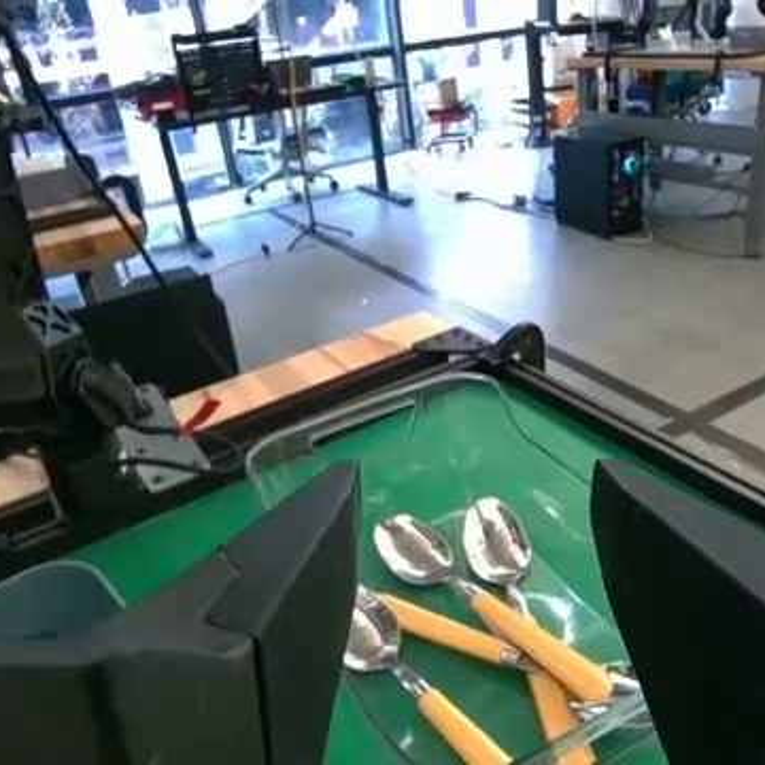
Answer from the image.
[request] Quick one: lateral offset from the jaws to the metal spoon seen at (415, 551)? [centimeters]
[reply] 1.8 centimeters left
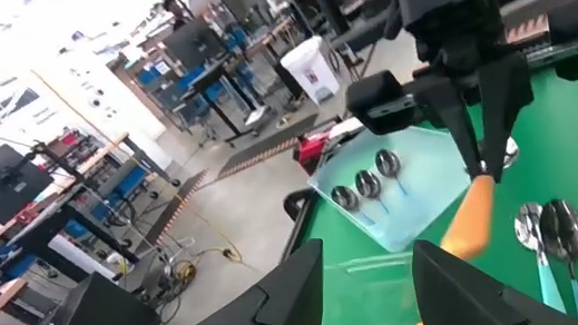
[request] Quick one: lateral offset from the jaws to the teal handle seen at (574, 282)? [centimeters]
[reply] 21.2 centimeters right
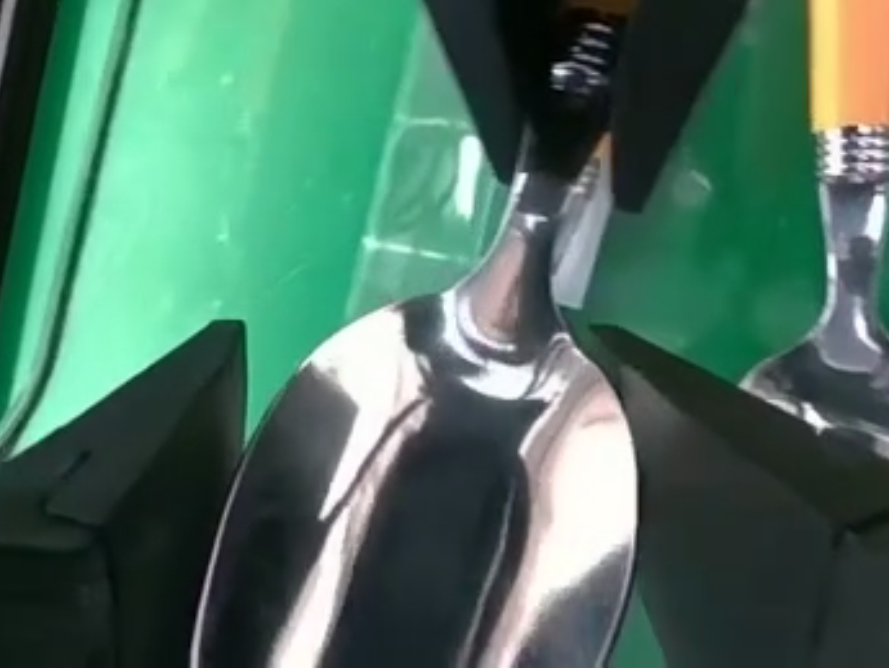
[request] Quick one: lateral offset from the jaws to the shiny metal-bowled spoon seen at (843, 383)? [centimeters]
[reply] 7.8 centimeters right
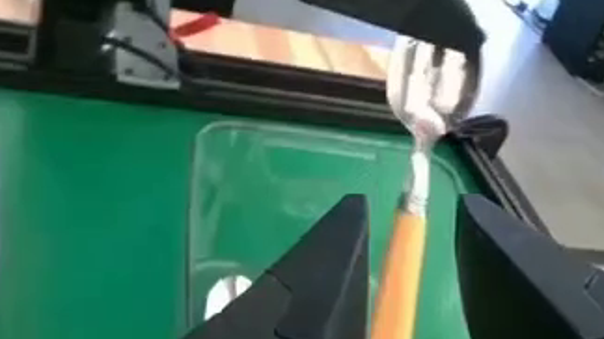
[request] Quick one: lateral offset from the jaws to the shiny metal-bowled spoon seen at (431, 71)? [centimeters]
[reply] 1.6 centimeters right
